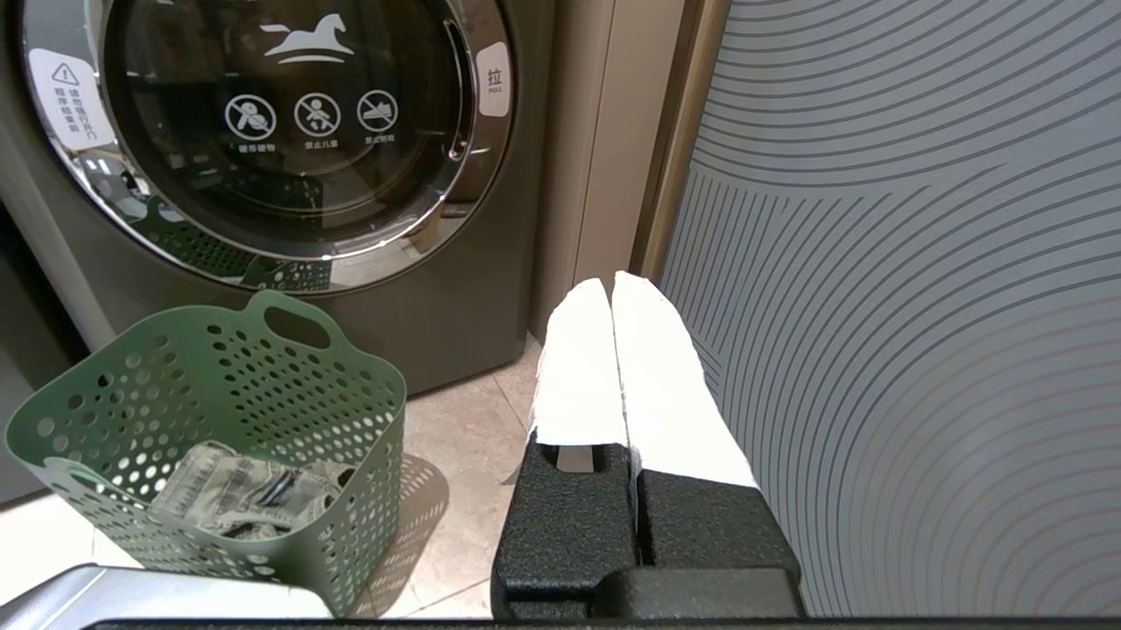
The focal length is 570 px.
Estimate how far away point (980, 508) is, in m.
0.415
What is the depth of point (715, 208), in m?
0.572
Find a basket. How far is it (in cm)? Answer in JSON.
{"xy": [218, 421], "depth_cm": 88.2}
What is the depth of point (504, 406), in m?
1.116
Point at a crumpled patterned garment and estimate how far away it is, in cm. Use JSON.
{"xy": [236, 500], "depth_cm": 81.4}
